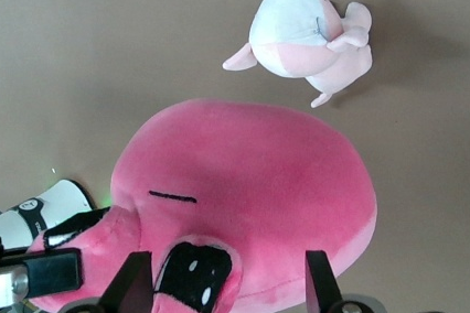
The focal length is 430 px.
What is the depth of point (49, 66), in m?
0.984
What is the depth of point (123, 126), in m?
0.897
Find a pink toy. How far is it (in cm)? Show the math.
Pixel: (226, 189)
Endpoints: (121, 156), (285, 308)
Size in the image = √((285 - 121)² + (308 - 156)²) = 224 px
Real size ≈ 12.7 cm
Depth = focal length × real size / size in the image = 430 × 12.7 / 224 = 24.4 cm
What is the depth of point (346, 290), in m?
0.702
